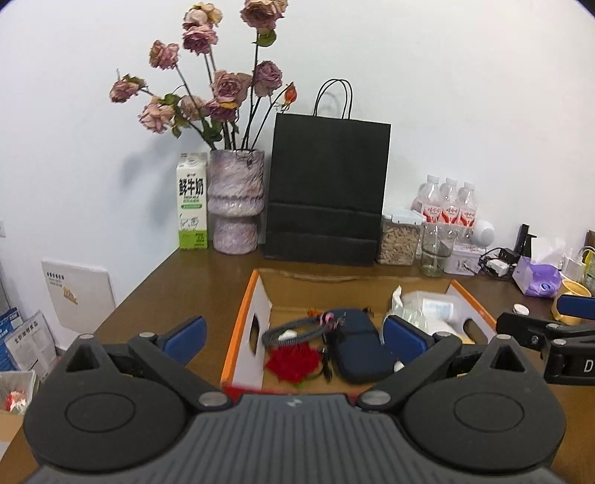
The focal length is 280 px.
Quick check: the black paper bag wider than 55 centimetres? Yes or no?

No

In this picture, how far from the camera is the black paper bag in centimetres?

57.6 centimetres

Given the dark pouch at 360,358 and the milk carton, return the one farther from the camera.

The milk carton

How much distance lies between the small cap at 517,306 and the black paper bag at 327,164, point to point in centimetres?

52.8 centimetres

